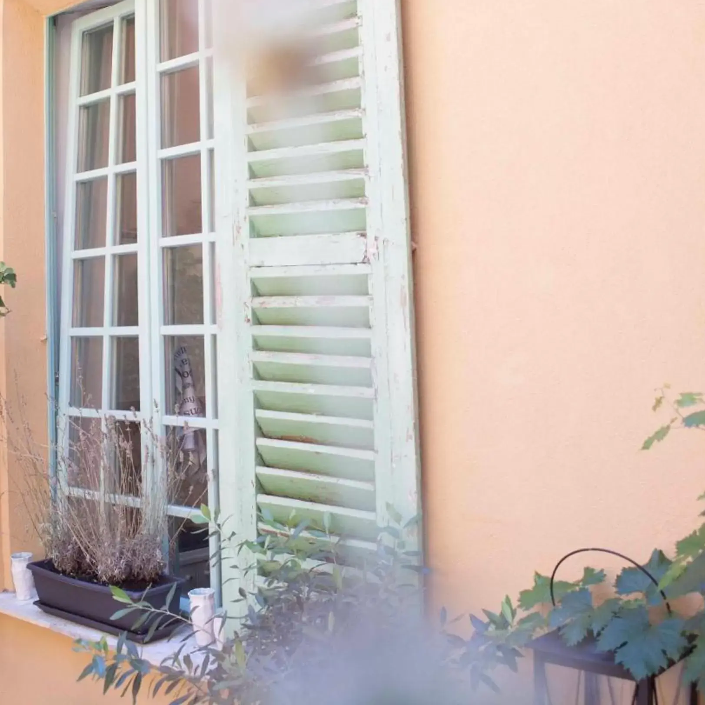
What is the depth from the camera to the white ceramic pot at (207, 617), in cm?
265.0
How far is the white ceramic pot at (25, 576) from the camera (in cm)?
318.9
